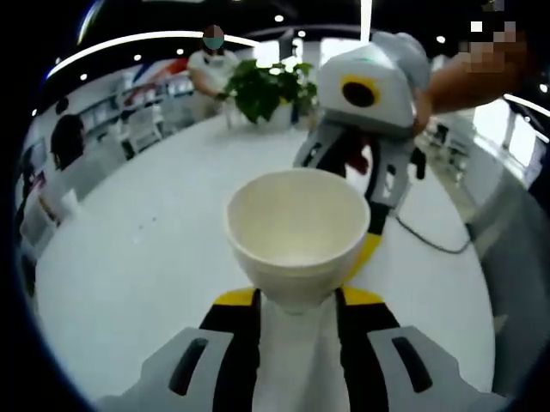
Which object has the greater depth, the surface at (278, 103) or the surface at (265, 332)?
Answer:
The surface at (278, 103).
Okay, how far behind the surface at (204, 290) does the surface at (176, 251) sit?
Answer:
Approximately 4.3 cm.
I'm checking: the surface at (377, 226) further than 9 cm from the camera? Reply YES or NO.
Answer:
YES.
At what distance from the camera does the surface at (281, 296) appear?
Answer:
Approximately 9.2 cm.
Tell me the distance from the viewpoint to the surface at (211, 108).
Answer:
Approximately 110.7 cm.
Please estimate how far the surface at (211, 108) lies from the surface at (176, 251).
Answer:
Approximately 127.9 cm.
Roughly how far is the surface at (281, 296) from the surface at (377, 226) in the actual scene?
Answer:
Approximately 8.8 cm.
